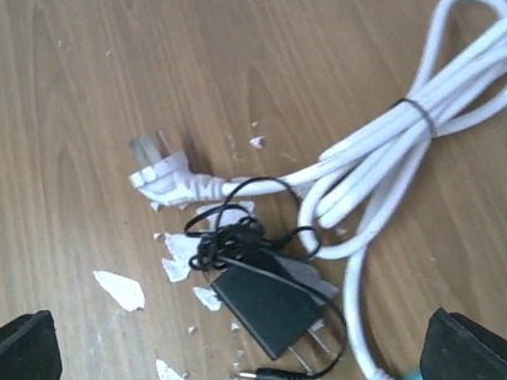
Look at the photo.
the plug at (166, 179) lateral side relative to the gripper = Left
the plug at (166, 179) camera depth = 27.4 cm
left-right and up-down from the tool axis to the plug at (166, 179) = Left: 4.3 cm and down: 5.1 cm
